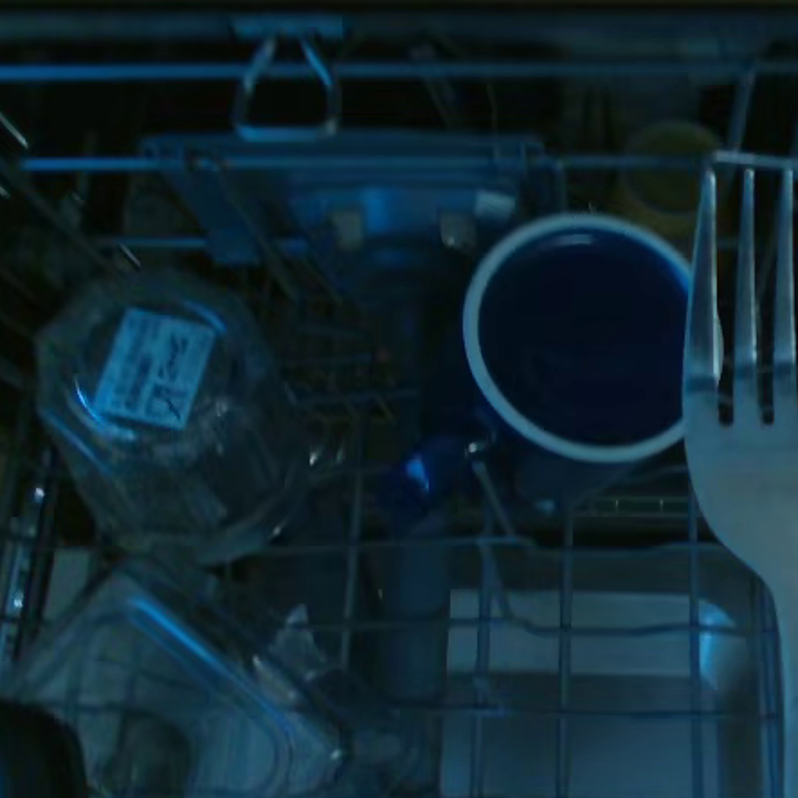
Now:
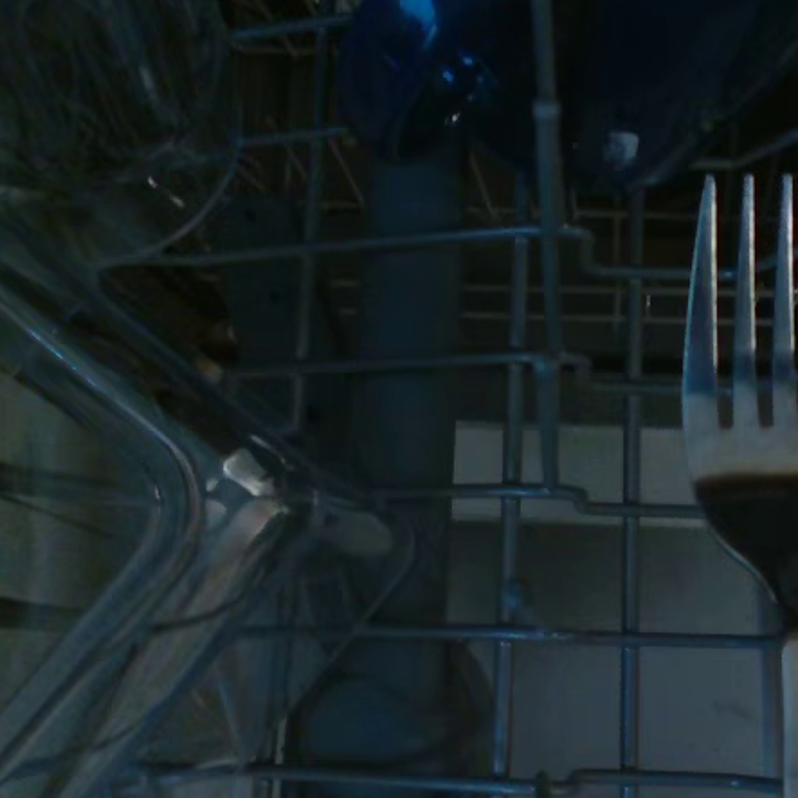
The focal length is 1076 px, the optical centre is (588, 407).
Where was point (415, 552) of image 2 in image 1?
[419, 750]
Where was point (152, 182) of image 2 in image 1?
[260, 520]
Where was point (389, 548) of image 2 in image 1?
[401, 750]
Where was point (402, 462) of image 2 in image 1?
[411, 689]
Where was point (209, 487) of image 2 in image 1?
[302, 739]
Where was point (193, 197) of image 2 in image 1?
[280, 515]
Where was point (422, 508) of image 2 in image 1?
[424, 720]
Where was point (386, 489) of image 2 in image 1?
[401, 709]
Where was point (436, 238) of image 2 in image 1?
[435, 543]
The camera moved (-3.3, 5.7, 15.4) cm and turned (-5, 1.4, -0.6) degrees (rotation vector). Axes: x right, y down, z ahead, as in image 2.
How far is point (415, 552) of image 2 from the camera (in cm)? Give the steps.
Same point in image 1: (419, 750)
Lens distortion: small
Corrected for the turn = (419, 750) rotated by (5, -1.4, 0.6) degrees = (393, 648)
Parallax in y = 648 - 552 = 96 px
Pixels from centre = 648 - 407 = 241 px
Depth = (focal length × move down - pixels from centre × move ahead) / parallax = (1076 × 5.7 - 241 × 15.4) / 96 = (6133.2 - 3711.4) / 96 = 2421.8 / 96 = 25.2 cm
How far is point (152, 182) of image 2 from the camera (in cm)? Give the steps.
Same point in image 1: (260, 520)
Lens distortion: small
Corrected for the turn = (260, 520) rotated by (5, -1.4, 0.6) degrees = (232, 423)
Parallax in y = 423 - 182 = 241 px
Pixels from centre = 423 - 407 = 16 px
Depth = (focal length × move down - pixels from centre × move ahead) / parallax = (1076 × 5.7 - 16 × 15.4) / 241 = (6133.2 - 246.4) / 241 = 5886.8 / 241 = 24.4 cm
